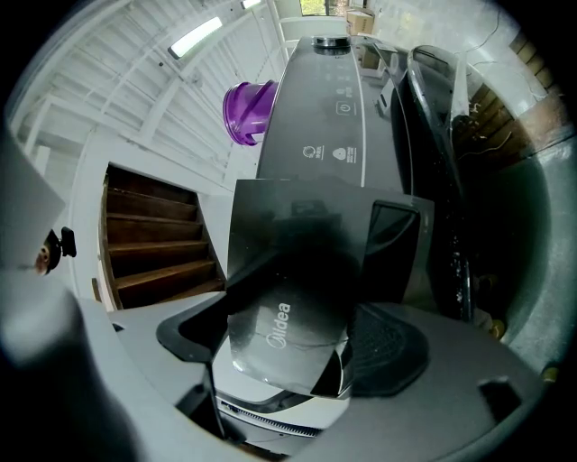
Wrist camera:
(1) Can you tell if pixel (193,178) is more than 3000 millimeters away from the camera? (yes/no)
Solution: no
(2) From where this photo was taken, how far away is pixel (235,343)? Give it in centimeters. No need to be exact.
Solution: about 9 centimeters
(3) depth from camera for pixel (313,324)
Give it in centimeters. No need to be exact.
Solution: about 8 centimeters
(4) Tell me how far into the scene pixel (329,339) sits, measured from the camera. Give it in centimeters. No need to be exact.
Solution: about 7 centimeters
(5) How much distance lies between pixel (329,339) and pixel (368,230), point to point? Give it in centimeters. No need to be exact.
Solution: about 7 centimeters
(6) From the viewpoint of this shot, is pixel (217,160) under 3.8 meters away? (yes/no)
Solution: yes
